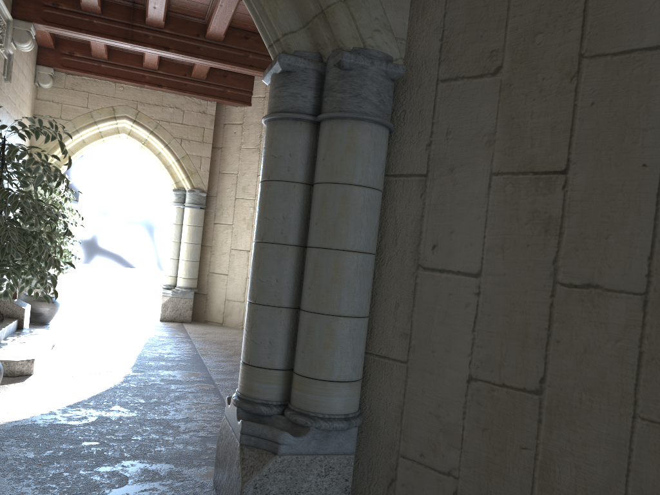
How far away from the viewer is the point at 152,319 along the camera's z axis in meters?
7.54

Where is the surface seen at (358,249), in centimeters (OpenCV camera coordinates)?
(10, -9, 202)

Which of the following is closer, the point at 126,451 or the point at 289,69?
the point at 289,69

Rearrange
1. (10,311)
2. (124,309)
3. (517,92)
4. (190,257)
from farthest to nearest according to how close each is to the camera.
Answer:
(124,309), (190,257), (10,311), (517,92)

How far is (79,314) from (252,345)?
584 cm

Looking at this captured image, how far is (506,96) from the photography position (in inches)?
73.4

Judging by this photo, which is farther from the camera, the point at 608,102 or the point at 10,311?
the point at 10,311

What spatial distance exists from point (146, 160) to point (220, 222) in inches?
88.5

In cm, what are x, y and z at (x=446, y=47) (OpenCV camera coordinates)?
(42, -81, 203)

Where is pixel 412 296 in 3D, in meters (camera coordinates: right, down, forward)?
(0.30, 0.08, 2.07)

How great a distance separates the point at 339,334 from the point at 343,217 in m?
0.41

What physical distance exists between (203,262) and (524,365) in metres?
6.49

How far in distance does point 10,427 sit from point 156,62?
5151mm

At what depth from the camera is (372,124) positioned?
2011mm

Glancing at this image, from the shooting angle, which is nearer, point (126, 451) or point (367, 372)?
point (367, 372)

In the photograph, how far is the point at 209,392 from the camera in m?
4.02

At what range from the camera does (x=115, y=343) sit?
5501 mm

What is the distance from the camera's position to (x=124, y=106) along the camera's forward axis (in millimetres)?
7162

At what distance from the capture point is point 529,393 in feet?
5.76

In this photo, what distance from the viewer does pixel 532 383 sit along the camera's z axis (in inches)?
69.1

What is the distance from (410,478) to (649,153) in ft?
4.25

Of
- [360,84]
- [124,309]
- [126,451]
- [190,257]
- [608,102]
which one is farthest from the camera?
[124,309]

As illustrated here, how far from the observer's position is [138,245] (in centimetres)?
908
